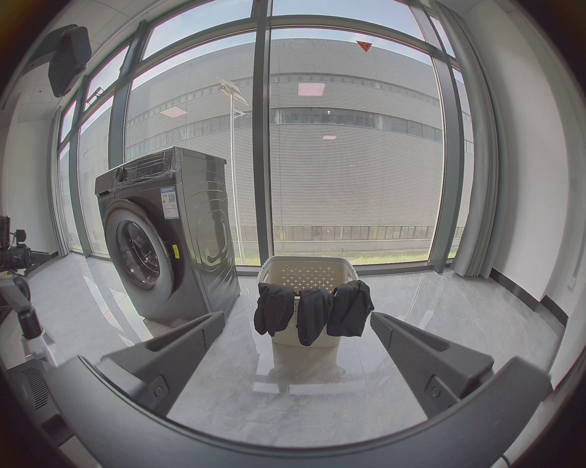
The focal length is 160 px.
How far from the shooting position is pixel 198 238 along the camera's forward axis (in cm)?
55.4

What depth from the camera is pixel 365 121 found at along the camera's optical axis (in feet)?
2.921

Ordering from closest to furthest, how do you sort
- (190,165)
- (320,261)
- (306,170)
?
(190,165) → (320,261) → (306,170)

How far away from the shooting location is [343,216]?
43.75 inches

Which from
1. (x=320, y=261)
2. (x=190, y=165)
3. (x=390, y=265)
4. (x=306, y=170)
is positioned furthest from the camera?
(x=390, y=265)

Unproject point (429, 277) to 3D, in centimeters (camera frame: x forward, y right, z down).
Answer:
(105.4, 114.0, 36.2)

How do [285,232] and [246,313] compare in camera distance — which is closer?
[246,313]

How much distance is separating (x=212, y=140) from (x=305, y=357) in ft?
4.588

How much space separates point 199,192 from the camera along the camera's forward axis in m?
0.555

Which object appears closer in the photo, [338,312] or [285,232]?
[338,312]

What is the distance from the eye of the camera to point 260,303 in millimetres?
505

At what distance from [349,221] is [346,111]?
0.768 meters

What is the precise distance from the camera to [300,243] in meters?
1.183

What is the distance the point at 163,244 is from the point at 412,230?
5.205ft

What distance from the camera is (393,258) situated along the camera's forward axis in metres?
1.207

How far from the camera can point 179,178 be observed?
433 mm

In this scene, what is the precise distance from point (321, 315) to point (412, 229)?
3.739 ft

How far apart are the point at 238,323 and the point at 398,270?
1.249 m

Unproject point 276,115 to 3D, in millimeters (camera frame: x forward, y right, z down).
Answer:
(899, -112, -789)

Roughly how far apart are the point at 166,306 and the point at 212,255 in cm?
36.0

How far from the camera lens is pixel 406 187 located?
1025 mm

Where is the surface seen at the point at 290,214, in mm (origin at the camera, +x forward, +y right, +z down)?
(1116, -21, -138)

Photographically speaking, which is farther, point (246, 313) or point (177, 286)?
point (246, 313)
